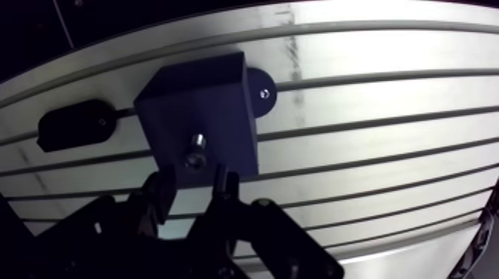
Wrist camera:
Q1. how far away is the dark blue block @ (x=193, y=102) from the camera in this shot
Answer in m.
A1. 0.179

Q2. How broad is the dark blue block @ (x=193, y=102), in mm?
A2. 76

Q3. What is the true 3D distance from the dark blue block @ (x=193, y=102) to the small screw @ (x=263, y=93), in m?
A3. 0.078

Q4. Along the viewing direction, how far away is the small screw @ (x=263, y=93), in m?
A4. 0.238

